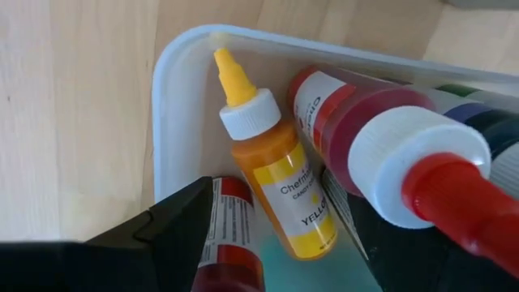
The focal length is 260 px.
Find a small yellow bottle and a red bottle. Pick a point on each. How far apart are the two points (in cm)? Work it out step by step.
Small yellow bottle: pixel (268, 151), depth ≈ 11.2 cm
Red bottle: pixel (337, 97), depth ≈ 8.7 cm
Difference across the image ≈ 2.9 cm
Depth difference = 11.2 - 8.7 = 2.5 cm
Total distance = √(difference across the image² + depth difference²) = √(2.9² + 2.5²) = 3.8 cm
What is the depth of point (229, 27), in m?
0.124
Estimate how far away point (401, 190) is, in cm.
5.7
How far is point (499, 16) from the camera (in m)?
0.129
